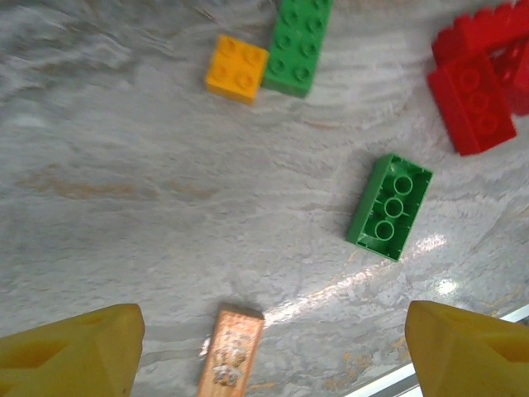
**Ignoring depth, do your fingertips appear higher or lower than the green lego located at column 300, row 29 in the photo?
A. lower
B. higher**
A.

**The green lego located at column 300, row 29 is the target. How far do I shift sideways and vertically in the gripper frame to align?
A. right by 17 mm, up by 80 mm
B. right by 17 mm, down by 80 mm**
A.

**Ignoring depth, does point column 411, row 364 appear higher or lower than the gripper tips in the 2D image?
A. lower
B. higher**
A.

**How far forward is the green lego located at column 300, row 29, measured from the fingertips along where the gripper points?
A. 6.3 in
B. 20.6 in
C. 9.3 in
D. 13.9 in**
A.

